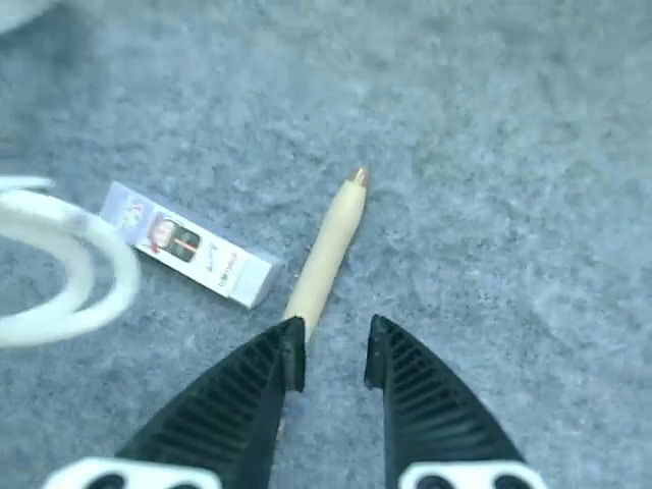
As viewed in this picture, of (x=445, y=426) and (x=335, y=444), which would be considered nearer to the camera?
(x=445, y=426)

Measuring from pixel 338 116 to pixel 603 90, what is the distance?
83 millimetres

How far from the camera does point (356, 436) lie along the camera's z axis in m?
0.156

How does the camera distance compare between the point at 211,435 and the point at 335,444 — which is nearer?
the point at 211,435

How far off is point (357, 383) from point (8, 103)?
6.59 inches

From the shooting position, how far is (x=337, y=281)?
156 mm

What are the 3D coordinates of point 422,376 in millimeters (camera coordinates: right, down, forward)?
(19, 29, 103)

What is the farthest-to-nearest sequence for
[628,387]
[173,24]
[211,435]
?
[173,24] > [628,387] > [211,435]

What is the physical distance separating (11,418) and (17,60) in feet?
0.453

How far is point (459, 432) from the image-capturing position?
0.282 feet

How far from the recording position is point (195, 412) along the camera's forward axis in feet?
0.294

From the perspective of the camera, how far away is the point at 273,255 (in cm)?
15.9

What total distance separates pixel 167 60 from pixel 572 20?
13.5 centimetres

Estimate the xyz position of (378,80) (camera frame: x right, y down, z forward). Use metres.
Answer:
(0.013, -0.054, 0.153)

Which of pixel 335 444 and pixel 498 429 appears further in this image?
pixel 335 444

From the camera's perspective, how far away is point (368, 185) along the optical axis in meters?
0.153

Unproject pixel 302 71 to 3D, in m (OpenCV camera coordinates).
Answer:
(-0.012, -0.059, 0.156)

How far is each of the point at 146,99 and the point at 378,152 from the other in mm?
86

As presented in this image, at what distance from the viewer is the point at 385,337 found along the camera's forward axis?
11.8cm

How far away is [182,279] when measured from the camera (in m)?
0.165

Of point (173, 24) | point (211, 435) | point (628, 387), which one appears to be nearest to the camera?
point (211, 435)

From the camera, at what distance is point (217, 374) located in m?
0.101

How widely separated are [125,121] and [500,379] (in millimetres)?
157
